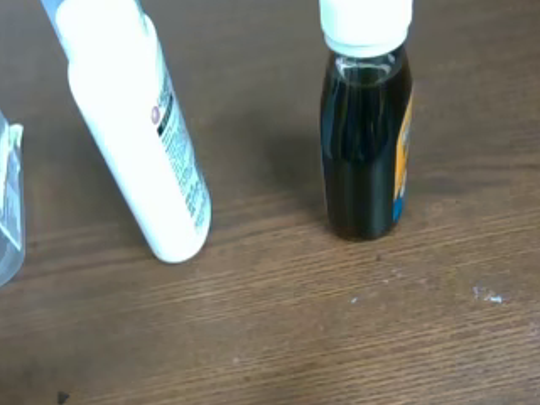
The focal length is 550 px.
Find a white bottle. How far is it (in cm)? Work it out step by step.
Position in the image: (118, 76)
Edge pixels: (86, 120), (173, 92)
Span in the image = √((173 − 86)² + (120 − 92)²) = 91 px
Physical span ≈ 3.3 cm
Distance = focal length × physical span ÷ span in the image = 550 × 3.3 ÷ 91 = 19.9 cm
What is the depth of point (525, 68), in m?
0.31
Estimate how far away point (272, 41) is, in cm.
35.4
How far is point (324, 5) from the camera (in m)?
0.18
